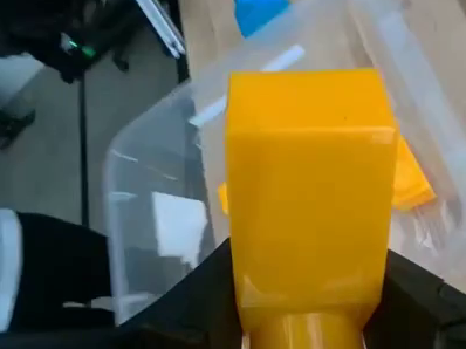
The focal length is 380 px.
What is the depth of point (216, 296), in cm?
7.0
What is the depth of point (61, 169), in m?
1.823
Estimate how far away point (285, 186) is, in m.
0.069
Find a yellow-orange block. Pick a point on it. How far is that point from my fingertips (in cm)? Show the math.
Where the fingertips would meet: pixel (303, 251), depth ≈ 10.9 cm
Yellow-orange block: pixel (313, 192), depth ≈ 7.0 cm
Forward = object depth - fingertip depth = 7.0 - 10.9 = -3.9 cm
Right of the fingertips ≈ -0.2 cm
Down from the fingertips ≈ -1.7 cm
Total distance = √(forward² + right² + down²) = √((-3.9)² + (-0.2)² + (-1.7)²) = 4.3 cm
